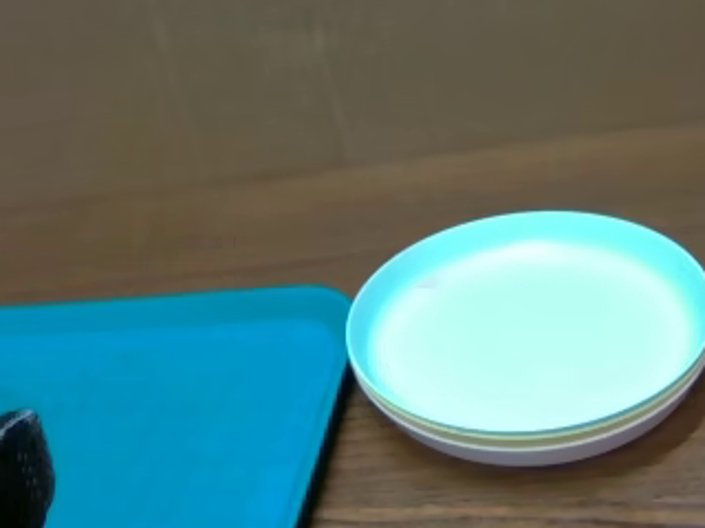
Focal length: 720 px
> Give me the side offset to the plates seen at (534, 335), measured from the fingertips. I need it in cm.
7.5 cm to the right
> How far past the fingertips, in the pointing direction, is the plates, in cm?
23.7 cm
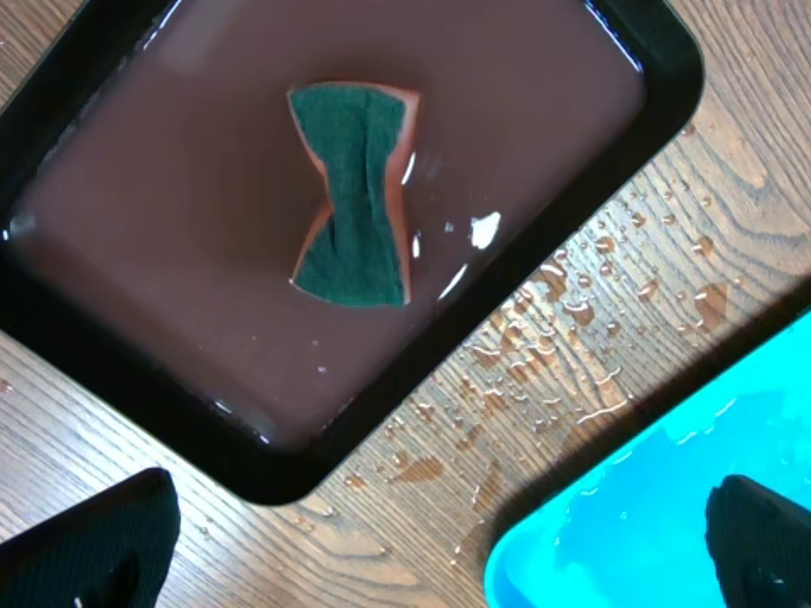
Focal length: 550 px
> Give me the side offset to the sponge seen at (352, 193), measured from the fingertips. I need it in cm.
3.7 cm to the left
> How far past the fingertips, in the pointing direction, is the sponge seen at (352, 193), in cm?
14.9 cm
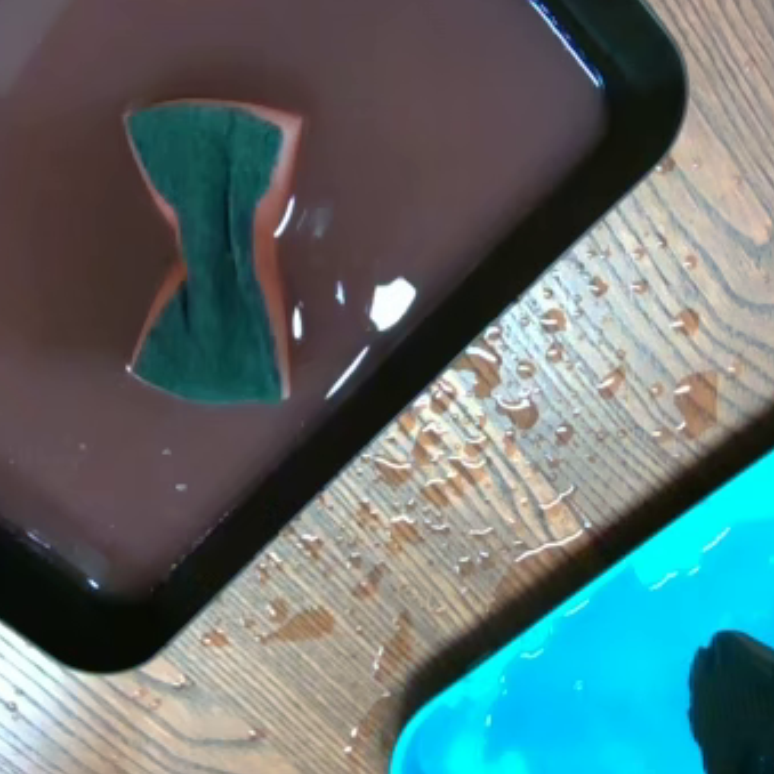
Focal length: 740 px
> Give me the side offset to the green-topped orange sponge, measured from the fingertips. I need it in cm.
3.7 cm to the left
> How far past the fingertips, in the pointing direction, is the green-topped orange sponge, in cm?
14.9 cm
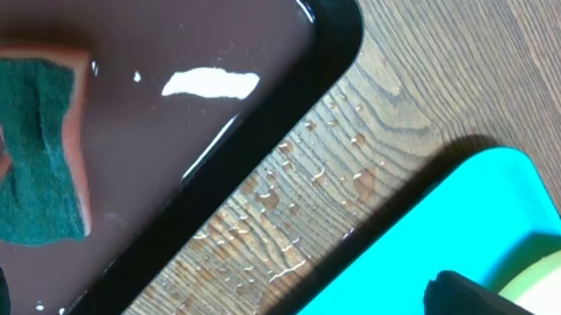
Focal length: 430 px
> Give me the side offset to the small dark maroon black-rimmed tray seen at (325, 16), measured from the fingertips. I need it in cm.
5.8 cm to the right
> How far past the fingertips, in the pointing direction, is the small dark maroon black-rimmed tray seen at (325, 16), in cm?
16.7 cm
